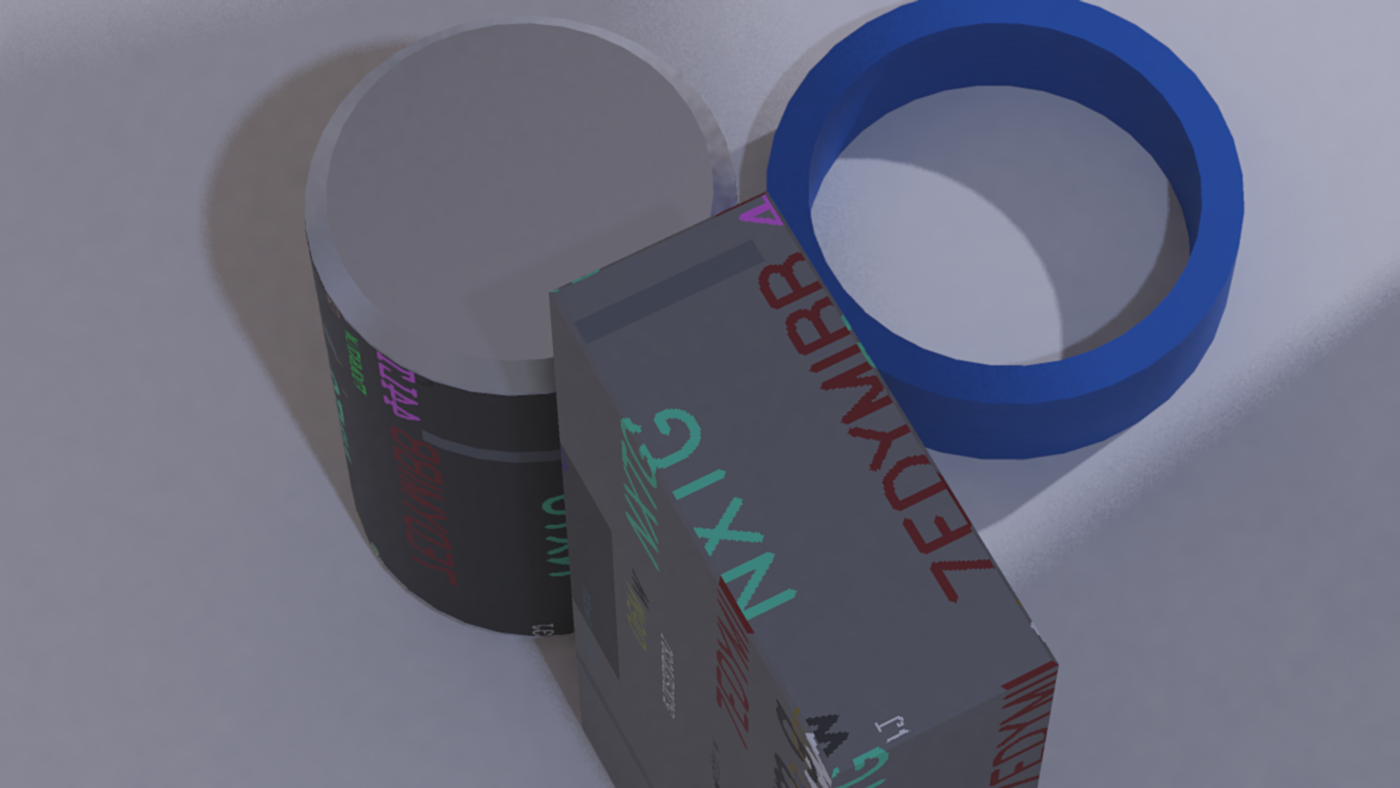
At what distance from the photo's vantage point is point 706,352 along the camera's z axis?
64.8 centimetres

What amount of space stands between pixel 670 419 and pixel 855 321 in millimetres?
181

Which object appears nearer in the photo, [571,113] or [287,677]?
[571,113]

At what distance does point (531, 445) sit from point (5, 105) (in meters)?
0.184

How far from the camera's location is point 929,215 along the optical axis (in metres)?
0.857

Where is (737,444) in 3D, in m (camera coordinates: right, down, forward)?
(0.006, 0.007, 0.641)

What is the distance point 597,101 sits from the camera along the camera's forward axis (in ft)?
2.434

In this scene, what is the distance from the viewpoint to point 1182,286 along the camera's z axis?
823 millimetres

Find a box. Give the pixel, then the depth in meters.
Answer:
(772, 540), 0.634 meters

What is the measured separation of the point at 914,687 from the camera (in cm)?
62.3

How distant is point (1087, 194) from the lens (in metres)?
0.859

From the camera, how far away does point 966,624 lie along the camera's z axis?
628mm

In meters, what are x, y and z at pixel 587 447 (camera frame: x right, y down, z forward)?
(-0.018, 0.008, 0.680)

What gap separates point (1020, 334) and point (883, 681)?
23.1 cm

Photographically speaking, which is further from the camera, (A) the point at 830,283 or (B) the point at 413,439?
(A) the point at 830,283

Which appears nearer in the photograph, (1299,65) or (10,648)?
(10,648)

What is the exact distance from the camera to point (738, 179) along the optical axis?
0.861m
